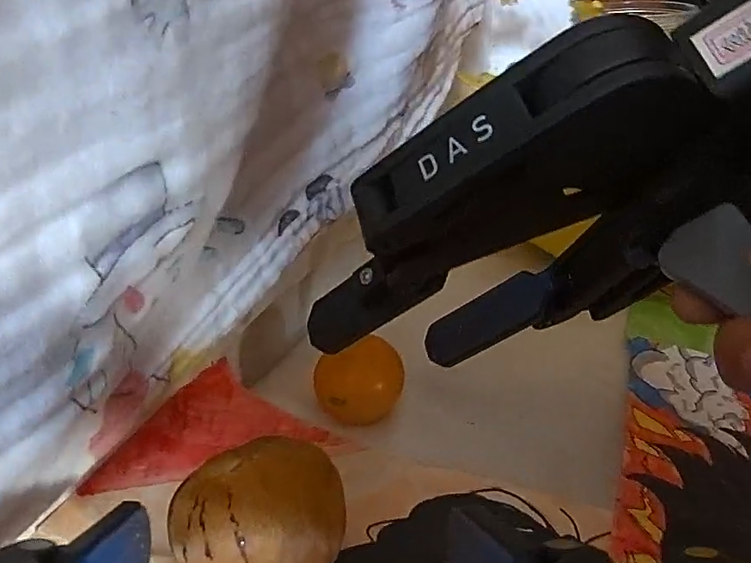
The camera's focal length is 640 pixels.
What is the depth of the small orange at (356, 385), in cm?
24.1
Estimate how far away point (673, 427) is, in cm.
23.1
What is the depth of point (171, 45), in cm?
11.0
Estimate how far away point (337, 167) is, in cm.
22.6
